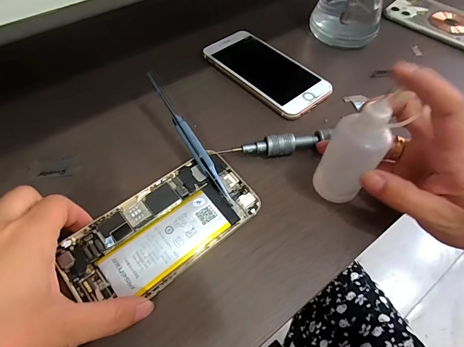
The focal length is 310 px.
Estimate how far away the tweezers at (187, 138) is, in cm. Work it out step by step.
Edge pixels: (149, 72), (231, 205)
Actual span across the view ~ 12.5 cm
Span in pixels = sqrt((231 - 149)**2 + (205 - 72)**2) = 156 px
Distance = focal length * actual span / span in pixels = 310 * 12.5 / 156 = 24.8 cm
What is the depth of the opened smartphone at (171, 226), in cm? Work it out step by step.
Edge pixels: (69, 293), (243, 179)
Actual span across the view ~ 14.8 cm
Span in pixels = sqrt((243 - 69)**2 + (293 - 179)**2) = 208 px
Distance = focal length * actual span / span in pixels = 310 * 14.8 / 208 = 22.1 cm
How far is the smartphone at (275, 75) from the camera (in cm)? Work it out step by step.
Edge pixels: (214, 42), (315, 106)
Actual span across the view ~ 12.6 cm
Span in pixels = sqrt((315 - 214)**2 + (106 - 42)**2) = 120 px
Distance = focal length * actual span / span in pixels = 310 * 12.6 / 120 = 32.5 cm
